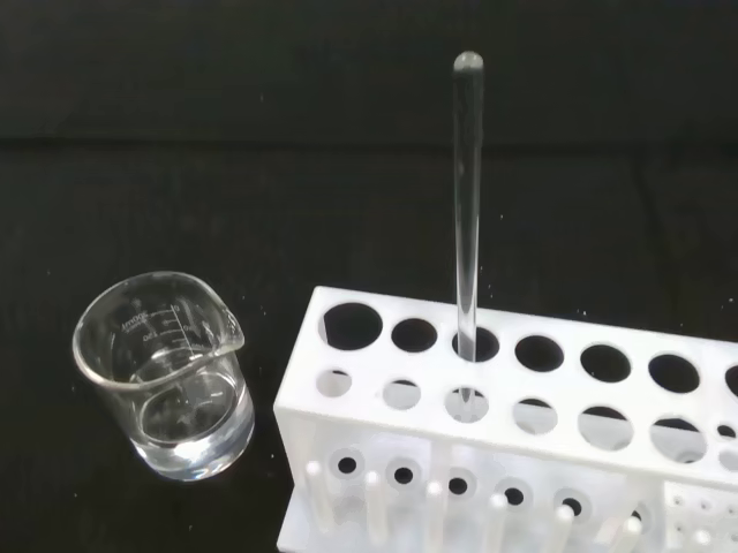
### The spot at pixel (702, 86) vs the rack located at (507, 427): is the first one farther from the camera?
yes

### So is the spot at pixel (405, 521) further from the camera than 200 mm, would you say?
yes

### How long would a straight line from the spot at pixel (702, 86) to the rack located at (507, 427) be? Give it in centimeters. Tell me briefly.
distance from the spot at pixel (702, 86) to the rack located at (507, 427) is roughly 42.0 cm

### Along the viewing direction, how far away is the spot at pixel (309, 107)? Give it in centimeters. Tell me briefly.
The distance between the lens and the spot at pixel (309, 107) is 58.3 cm.

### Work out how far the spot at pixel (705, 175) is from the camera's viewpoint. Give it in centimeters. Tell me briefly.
Measured from the camera, the spot at pixel (705, 175) is 51.2 cm away.

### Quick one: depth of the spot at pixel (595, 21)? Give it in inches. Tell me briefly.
From the viewpoint of this photo, the spot at pixel (595, 21) is 25.5 in away.

